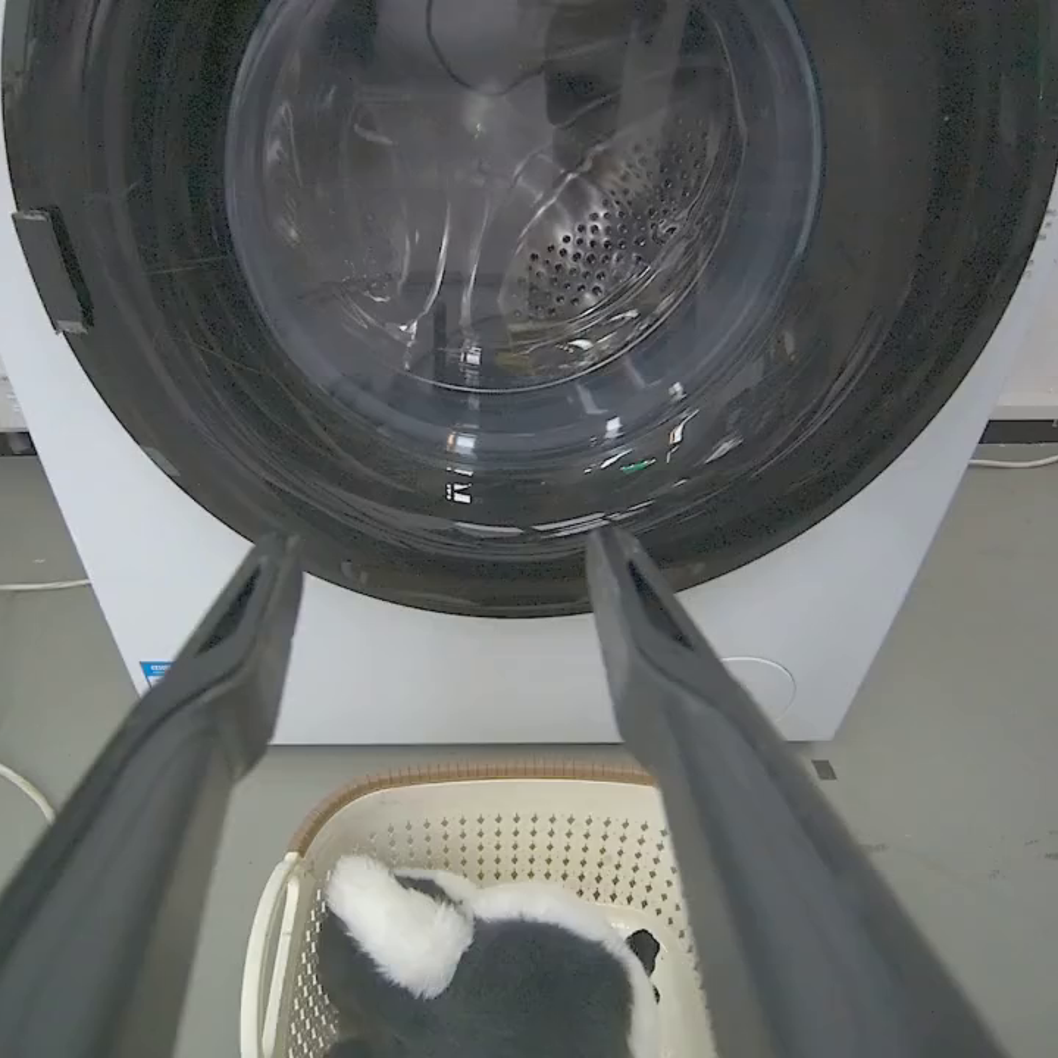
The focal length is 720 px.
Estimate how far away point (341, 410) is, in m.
0.45
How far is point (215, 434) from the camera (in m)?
0.41
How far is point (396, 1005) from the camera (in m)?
0.41
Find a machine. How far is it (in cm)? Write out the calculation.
Position in the image: (473, 276)
Edge pixels: (9, 371), (1005, 371)
Size in the image = 1005 - 9 = 996 px
Real size ≈ 59.0 cm
Depth = focal length * real size / size in the image = 720 * 59.0 / 996 = 42.7 cm
